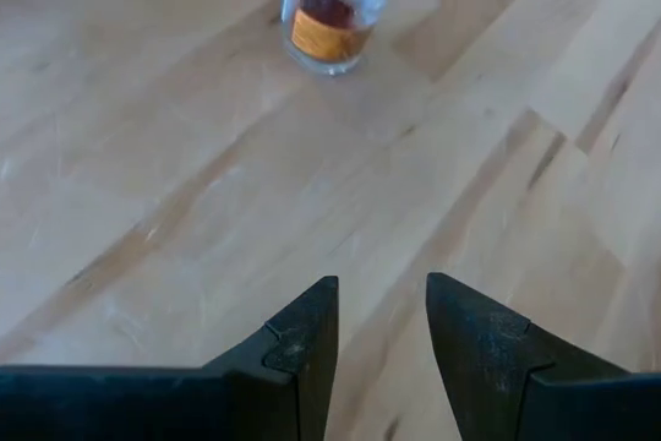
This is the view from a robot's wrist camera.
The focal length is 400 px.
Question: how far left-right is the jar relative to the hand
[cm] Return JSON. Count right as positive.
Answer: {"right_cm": -1.5}

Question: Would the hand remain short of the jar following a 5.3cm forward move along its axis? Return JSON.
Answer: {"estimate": true}

